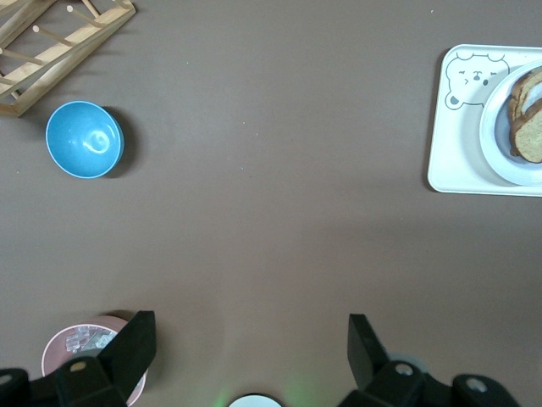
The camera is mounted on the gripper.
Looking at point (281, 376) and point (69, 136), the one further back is point (281, 376).
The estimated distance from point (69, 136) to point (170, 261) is 30 centimetres.
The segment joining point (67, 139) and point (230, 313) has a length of 47 centimetres.
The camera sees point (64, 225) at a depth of 66 centimetres.
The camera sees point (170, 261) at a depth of 68 centimetres.
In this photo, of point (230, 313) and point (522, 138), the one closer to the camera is point (522, 138).
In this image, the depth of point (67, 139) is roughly 61 centimetres.
